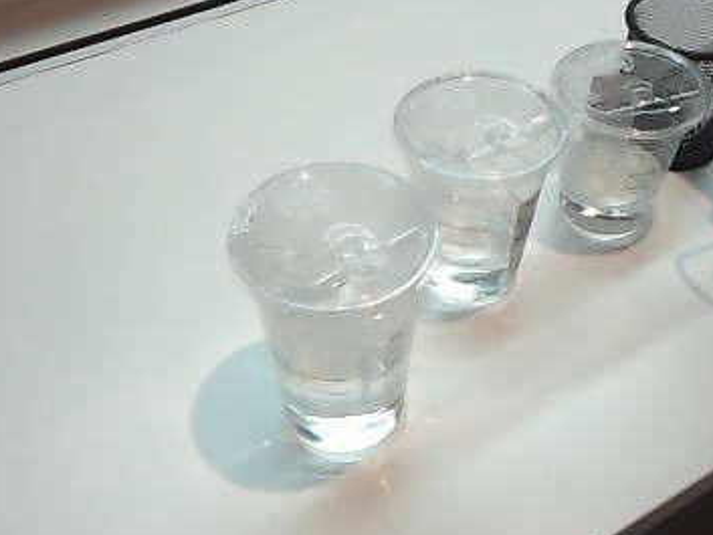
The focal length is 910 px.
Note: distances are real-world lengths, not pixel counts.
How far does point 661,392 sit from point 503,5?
42.3 centimetres

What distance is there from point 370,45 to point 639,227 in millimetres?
294

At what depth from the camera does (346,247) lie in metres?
0.41

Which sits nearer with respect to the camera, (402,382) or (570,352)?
(402,382)

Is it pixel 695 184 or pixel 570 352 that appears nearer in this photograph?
pixel 570 352

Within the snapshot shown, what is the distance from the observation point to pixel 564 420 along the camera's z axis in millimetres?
515

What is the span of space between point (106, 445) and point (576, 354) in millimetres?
277

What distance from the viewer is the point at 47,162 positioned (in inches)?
26.73

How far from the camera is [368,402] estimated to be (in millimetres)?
461

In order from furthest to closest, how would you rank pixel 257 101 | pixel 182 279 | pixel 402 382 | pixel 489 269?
1. pixel 257 101
2. pixel 182 279
3. pixel 489 269
4. pixel 402 382

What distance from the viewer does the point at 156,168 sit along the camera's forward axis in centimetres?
67.3

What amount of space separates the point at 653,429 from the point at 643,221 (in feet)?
0.50

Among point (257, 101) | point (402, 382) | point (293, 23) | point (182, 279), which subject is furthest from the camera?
point (293, 23)

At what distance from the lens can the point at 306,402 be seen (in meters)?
0.46

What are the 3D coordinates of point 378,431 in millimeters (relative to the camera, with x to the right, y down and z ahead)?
(12, 88, 491)

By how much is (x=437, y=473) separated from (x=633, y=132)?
22.4cm

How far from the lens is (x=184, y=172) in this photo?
2.193 ft

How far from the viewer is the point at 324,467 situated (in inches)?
19.64

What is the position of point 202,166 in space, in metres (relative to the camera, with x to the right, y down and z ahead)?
(-0.112, -0.074, 0.673)

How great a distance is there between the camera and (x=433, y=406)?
524 millimetres

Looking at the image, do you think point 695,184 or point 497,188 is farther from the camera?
point 695,184

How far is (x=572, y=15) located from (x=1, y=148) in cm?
48.4

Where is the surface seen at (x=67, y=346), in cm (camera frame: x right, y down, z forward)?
(-17.4, 4.8, 56.1)
